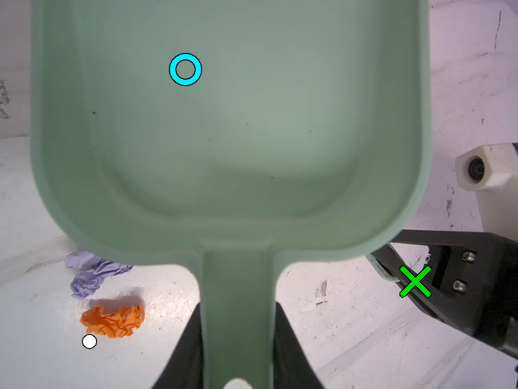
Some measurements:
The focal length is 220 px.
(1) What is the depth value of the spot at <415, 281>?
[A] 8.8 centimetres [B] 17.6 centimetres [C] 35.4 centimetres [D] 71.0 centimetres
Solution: B
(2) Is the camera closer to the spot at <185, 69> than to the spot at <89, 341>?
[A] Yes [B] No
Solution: A
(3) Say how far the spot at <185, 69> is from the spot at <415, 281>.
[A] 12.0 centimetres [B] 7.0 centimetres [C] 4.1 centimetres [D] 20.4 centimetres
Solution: D
